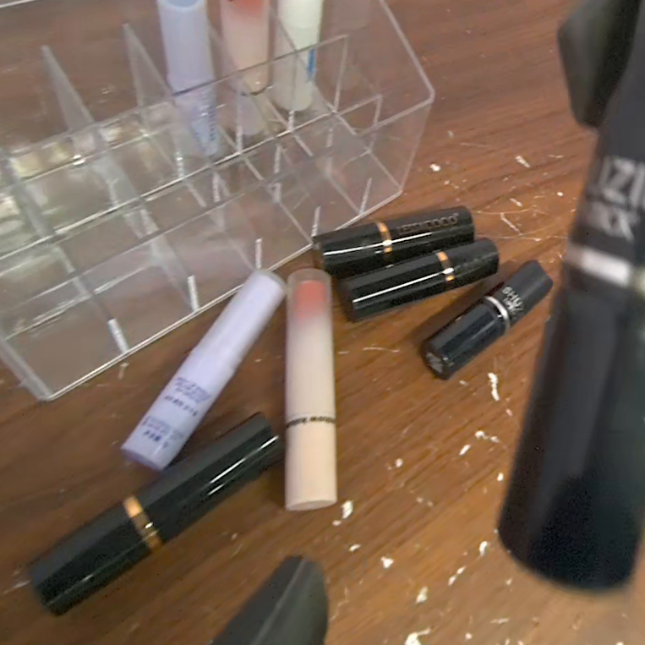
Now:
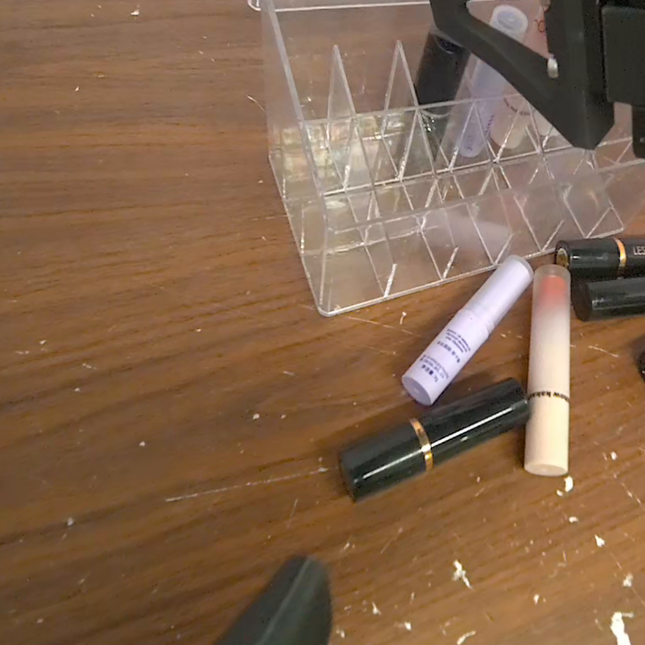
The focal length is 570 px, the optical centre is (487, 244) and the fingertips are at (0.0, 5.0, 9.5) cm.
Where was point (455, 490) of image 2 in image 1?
[205, 558]
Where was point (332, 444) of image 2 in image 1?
[29, 551]
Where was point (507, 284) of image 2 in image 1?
[252, 306]
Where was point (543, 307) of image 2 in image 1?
[298, 320]
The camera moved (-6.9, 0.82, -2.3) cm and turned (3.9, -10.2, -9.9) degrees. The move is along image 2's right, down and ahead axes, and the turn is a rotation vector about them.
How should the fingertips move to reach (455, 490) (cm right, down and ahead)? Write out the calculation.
Match in image 1: (205, 558)
Lens distortion: small
With the camera's turn undone = (205, 558) rotated by (-3.9, 10.2, 9.9) degrees = (265, 540)
Shift in x = 265 - 455 = -190 px
Pixels from centre = 265 - 487 = -222 px
Depth = (focal length * move right - pixels from centre * move ahead) / shift = (570 * (-6.9) - (-222) * (-2.3)) / (-190) = (-3933 - 510.6) / (-190) = -4443.6 / (-190) = 23.4 cm
Right of the camera ≈ -1.3 cm
Down from the camera ≈ 9.4 cm
Offset = (right, down, depth) - fingertips = (-1.3, 9.4, 23.4) - (0.0, 5.0, 9.5) = (-1.3, 4.4, 13.9) cm
Would closing now pinch that exact spot? no
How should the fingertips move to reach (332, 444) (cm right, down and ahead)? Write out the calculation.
Match in image 1: (29, 551)
Lens distortion: small
With the camera's turn undone = (29, 551) rotated by (-3.9, 10.2, 9.9) degrees = (122, 492)
Shift in x = 122 - 332 = -210 px
Pixels from centre = 122 - 487 = -365 px
Depth = (focal length * move right - pixels from centre * move ahead) / shift = (570 * (-6.9) - (-365) * (-2.3)) / (-210) = (-3933 - 839.5) / (-210) = -4772.5 / (-210) = 22.7 cm
Right of the camera ≈ -6.1 cm
Down from the camera ≈ 7.4 cm
Offset = (right, down, depth) - fingertips = (-6.1, 7.4, 22.7) - (0.0, 5.0, 9.5) = (-6.1, 2.4, 13.2) cm
Would closing now pinch that exact spot? no
